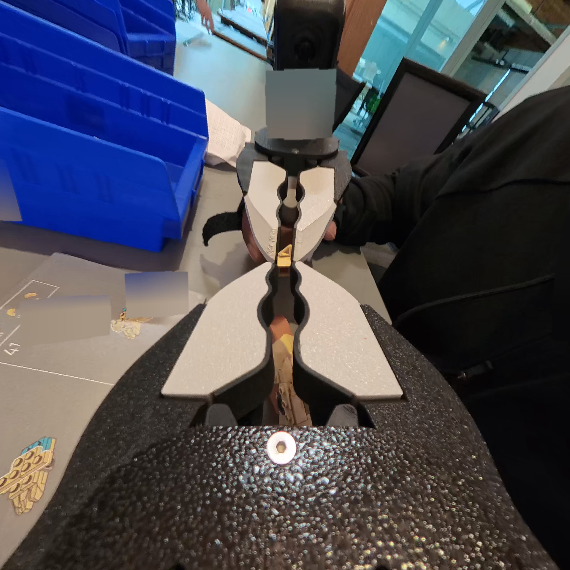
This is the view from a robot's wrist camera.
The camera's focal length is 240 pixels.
Prompt: Depth order question: does the spot at x=353, y=80 come after the spot at x=86, y=369 going away from the camera?
Response: yes

Prompt: Depth order question: does the spot at x=240, y=86 come after the spot at x=90, y=172 going away from the camera?
Response: yes

Prompt: Depth order question: does the spot at x=192, y=182 come after the spot at x=289, y=256 going away from the camera?
Response: yes

Prompt: what is distance of the spot at x=224, y=57 to the camera
Response: 145.6 cm

